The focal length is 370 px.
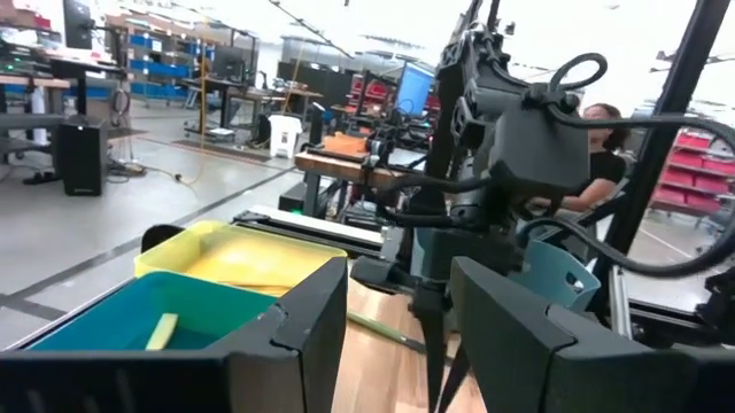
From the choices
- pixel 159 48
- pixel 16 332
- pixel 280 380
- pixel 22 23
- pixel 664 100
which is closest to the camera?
pixel 280 380

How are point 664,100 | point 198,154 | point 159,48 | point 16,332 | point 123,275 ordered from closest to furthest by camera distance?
point 664,100 → point 16,332 → point 123,275 → point 198,154 → point 159,48

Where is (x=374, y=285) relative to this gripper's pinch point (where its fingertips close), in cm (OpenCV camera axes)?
(-0.6, 4.3, 19.8)

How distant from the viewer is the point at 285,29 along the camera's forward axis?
5242 mm

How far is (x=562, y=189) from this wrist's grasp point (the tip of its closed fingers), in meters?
0.173

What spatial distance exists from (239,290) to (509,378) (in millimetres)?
426

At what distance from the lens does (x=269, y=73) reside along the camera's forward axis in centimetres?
551.9

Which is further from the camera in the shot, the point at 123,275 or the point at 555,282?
the point at 123,275

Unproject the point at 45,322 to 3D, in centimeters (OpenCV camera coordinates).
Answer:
(-143.0, 50.0, 162.1)

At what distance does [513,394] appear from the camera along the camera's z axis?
0.235ft

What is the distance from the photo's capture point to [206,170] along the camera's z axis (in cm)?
448.2

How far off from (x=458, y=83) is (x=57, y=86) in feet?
13.331

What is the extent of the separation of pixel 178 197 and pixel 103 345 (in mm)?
3372

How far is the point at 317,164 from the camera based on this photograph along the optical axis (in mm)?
1847

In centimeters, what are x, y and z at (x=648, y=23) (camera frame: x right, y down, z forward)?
(318.8, -213.4, 421.3)

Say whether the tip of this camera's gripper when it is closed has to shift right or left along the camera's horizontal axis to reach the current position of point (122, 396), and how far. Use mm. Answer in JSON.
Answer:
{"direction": "left", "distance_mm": 34}

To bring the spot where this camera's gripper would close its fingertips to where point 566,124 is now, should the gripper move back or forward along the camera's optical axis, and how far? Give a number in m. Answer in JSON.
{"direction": "forward", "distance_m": 0.133}

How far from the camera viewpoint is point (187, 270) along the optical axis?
1.963 feet

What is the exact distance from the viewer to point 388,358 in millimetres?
488

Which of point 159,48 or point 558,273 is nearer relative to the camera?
point 558,273

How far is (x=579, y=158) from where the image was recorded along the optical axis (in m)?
0.239

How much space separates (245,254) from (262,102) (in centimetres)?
552.1

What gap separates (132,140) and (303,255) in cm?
549.9

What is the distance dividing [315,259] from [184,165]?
4492 millimetres

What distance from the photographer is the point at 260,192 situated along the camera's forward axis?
399.9 cm

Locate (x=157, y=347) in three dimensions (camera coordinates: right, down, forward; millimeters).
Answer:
(-239, 155, 416)

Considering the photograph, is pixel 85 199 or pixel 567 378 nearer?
pixel 567 378
